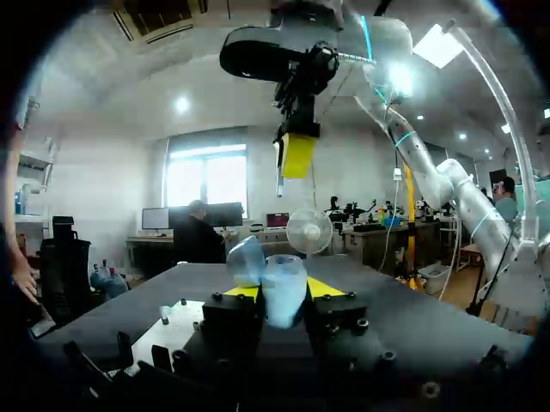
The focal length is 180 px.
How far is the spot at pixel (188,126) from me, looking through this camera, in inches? 97.1 inches
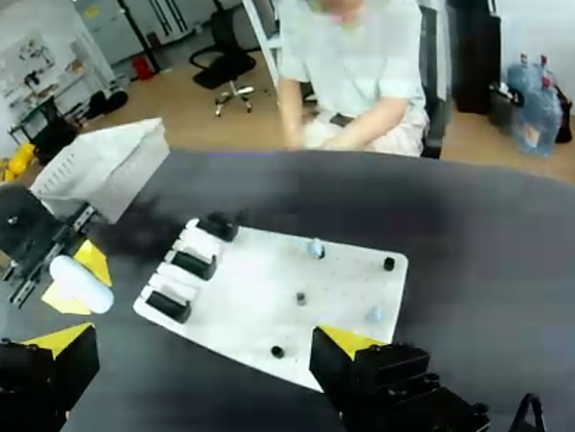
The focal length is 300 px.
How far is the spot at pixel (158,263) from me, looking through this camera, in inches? 15.0 inches
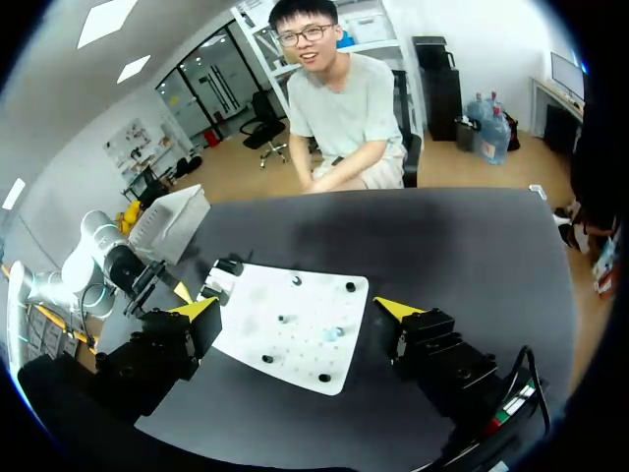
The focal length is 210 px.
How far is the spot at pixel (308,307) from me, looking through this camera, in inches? 10.6 inches
